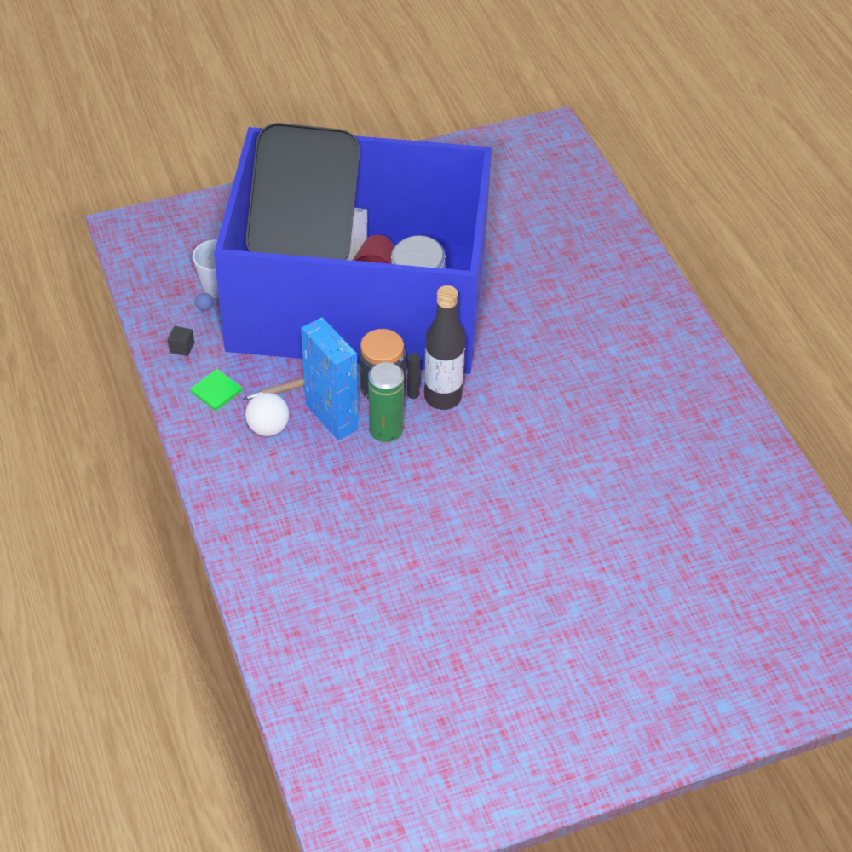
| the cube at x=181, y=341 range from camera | 2.53 m |
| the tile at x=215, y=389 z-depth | 2.49 m |
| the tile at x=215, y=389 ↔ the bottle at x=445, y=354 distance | 0.38 m |
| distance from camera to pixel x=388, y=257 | 2.51 m |
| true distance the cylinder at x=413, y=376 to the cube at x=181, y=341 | 0.38 m |
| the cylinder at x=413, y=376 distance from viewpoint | 2.46 m |
